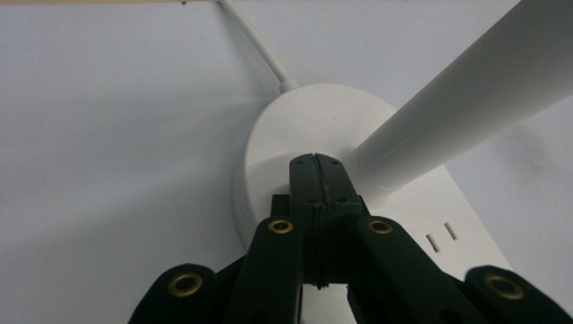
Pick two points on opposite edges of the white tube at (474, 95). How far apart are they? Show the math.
Real size ≈ 2.0 cm
Opposite edges: (449, 67), (504, 128)
Size in the image = sqrt((504 - 449)^2 + (128 - 67)^2) = 82 px
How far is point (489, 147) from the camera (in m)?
0.212
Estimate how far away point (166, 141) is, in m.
0.136
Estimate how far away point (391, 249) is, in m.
0.064
